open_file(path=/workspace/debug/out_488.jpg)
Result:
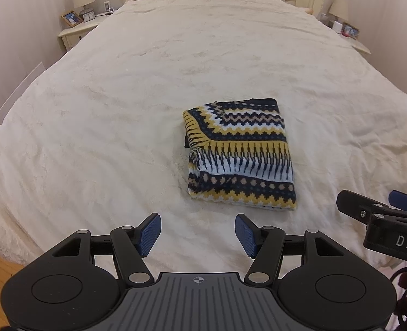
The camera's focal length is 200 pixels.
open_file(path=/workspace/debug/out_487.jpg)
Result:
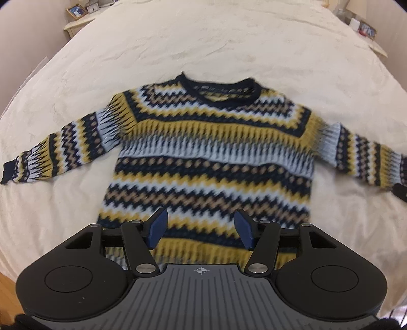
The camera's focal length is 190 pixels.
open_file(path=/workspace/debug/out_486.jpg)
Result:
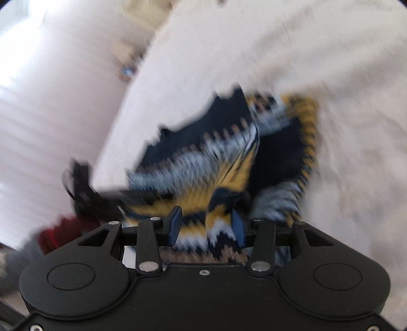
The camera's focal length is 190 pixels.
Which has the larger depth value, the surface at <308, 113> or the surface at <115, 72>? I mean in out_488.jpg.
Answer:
In terms of distance to the camera, between the surface at <308, 113> and the surface at <115, 72> the larger belongs to the surface at <115, 72>.
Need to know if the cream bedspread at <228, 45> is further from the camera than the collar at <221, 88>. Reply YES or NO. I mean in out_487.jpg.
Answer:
YES
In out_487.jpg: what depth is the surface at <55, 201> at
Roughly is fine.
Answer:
Along the camera's viewing axis, the surface at <55, 201> is 29 cm out.
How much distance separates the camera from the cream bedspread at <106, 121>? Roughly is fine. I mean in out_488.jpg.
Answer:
The z-distance from the camera to the cream bedspread at <106, 121> is 46 cm.
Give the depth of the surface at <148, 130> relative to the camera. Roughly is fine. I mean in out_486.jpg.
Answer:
The surface at <148, 130> appears at a camera distance of 53 cm.
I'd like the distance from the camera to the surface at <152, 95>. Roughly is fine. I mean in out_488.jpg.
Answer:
The scene depth at the surface at <152, 95> is 53 cm.
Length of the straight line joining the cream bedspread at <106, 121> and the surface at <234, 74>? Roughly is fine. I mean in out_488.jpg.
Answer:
The direct distance between the cream bedspread at <106, 121> and the surface at <234, 74> works out to 42 cm.
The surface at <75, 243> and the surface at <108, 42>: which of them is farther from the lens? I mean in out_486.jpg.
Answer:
Between the surface at <75, 243> and the surface at <108, 42>, the object deeper in the scene is the surface at <108, 42>.
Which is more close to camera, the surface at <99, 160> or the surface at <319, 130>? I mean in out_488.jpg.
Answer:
Comparing how far the surface at <99, 160> and the surface at <319, 130> are from the camera, the nearer is the surface at <99, 160>.
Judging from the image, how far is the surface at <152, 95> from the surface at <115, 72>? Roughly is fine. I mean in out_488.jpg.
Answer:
The surface at <115, 72> lies at a distance from the surface at <152, 95> of about 21 cm.
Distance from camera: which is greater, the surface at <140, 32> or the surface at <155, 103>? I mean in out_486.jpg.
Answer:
In terms of distance to the camera, between the surface at <140, 32> and the surface at <155, 103> the larger belongs to the surface at <140, 32>.
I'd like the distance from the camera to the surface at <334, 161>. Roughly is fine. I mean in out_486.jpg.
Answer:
The surface at <334, 161> appears at a camera distance of 13 cm.
